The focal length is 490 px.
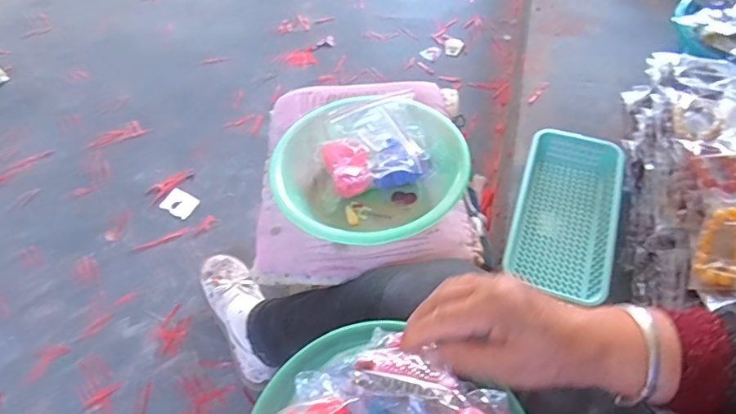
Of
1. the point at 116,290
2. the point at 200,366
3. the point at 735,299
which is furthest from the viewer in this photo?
the point at 116,290

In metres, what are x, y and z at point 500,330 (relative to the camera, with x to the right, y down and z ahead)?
(0.084, 0.078, 0.312)

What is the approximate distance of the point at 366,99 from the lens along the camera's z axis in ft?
2.20

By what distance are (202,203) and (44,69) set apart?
633 mm

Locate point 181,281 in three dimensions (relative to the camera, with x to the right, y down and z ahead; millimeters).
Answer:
(-342, 137, 901)

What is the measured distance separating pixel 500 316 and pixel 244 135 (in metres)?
0.90

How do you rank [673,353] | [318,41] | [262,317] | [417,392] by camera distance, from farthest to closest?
[318,41] > [262,317] > [417,392] > [673,353]

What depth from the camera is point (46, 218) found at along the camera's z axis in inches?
39.06

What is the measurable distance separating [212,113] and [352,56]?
14.61 inches

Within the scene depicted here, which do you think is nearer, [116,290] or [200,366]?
[200,366]

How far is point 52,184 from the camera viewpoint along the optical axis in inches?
40.81

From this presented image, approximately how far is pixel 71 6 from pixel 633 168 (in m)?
1.48

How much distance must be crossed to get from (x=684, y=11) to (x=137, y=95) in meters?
1.16

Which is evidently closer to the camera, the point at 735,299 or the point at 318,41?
the point at 735,299

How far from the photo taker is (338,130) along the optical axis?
686 millimetres

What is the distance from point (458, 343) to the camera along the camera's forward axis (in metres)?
0.33

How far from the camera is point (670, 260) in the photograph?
23.21 inches

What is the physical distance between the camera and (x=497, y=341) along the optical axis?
1.032 ft

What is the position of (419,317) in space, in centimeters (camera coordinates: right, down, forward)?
(3.6, 7.7, 34.2)

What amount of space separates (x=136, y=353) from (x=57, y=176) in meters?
0.47

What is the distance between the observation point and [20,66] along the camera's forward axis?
126.2 centimetres

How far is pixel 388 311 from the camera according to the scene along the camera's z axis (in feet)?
1.63

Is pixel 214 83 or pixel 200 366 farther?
pixel 214 83
